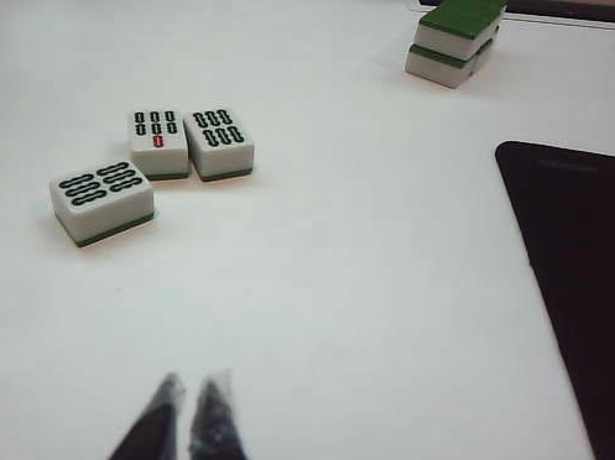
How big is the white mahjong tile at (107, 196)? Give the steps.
Real span ≈ 4.8 cm
Opposite edges: (57, 217), (148, 181)
Apparent span = sqrt((148 - 57)^2 + (217 - 181)^2) = 98 px
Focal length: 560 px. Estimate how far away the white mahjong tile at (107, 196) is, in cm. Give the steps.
Distance = focal length * real span / apparent span = 560 * 4.8 / 98 = 27.4 cm
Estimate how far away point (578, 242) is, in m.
0.304
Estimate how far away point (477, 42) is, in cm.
42.4
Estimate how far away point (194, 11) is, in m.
0.537
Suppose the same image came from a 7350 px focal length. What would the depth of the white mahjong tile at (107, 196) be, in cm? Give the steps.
Distance = focal length * real span / apparent span = 7350 * 4.8 / 98 = 360.0 cm
